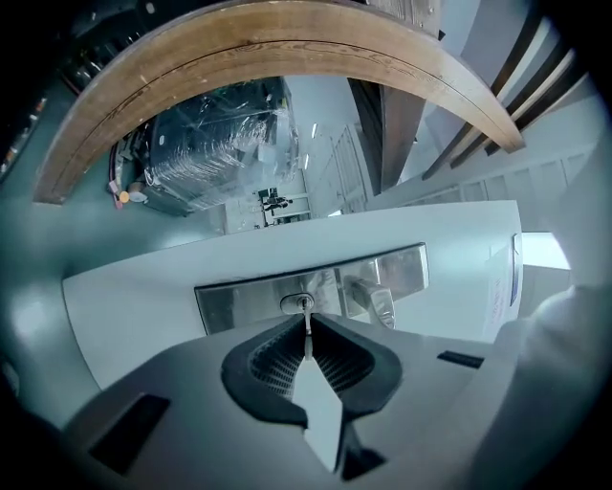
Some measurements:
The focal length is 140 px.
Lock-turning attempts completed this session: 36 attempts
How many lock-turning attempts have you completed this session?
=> I have completed 36 attempts this session.
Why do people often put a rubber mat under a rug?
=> It helps keep the rug from slipping when someone walks on it.
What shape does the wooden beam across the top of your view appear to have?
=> A curved arch
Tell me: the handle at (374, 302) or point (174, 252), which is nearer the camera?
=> The handle at (374, 302)
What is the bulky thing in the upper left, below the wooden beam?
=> It is a large dark bundle wrapped in clear, shiny plastic.
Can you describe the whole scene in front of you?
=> My gripper is facing a white panel with a metal plate on it, in a fisheye view with dark corners. A curved wooden beam crosses the top, and a large plastic-wrapped bundle sits on the floor behind the panel. The surroundings are pale, with white walls and a smooth greenish-grey floor.
